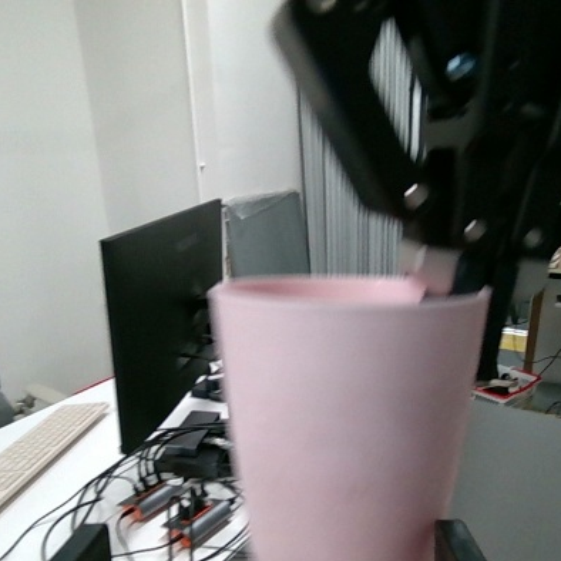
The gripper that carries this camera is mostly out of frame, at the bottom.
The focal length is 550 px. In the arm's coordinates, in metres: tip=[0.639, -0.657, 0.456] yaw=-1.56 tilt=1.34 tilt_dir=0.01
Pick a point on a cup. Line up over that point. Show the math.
Cup: at (341, 427)
Spot straight below the gripper: (274, 556)
Offset right in the image: about 0.020 m
Offset up in the image: about -0.017 m, ignoring height (the point only appears above the landing spot because of the viewpoint)
Image right, in the arm's axes = (cos(yaw), sin(yaw)) = (cos(-1.56), sin(-1.56)) = (0.011, -1.000)
Image up, in the arm's axes = (-sin(yaw), cos(yaw)) = (1.000, 0.011)
Move = offset right * image right + offset up * image up = 0.020 * (0.011, -1.000) + (-0.017) * (1.000, 0.011) = (-0.017, -0.020) m
New position = tip + move = (0.639, -0.657) + (-0.017, -0.020) = (0.622, -0.677) m
Distance to move = sqrt((-0.017)^2 + (-0.020)^2) = 0.026 m
Lined up already (within 0.02 m)? 0.026 >= 0.02, so no
